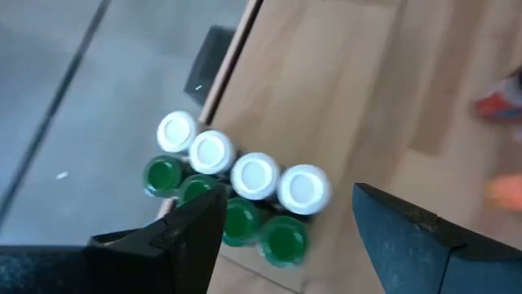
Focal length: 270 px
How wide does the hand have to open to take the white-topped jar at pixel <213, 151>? 4.7 centimeters
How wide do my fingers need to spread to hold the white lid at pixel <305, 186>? 4.7 centimeters
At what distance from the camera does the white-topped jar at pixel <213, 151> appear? 26.0 centimeters
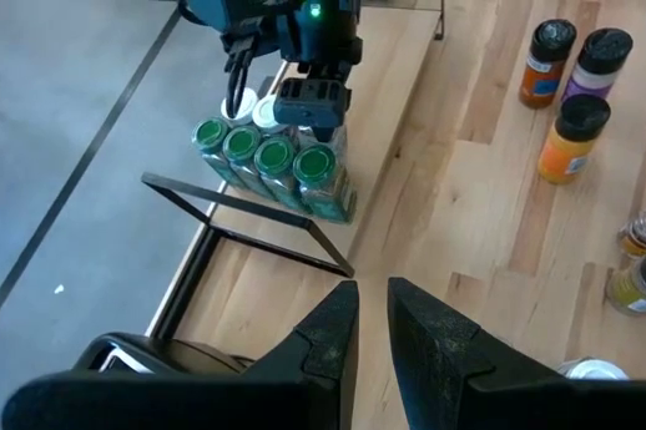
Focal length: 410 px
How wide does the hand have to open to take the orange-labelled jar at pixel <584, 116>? 4.4 centimeters
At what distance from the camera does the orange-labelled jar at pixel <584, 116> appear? 39.4 centimeters
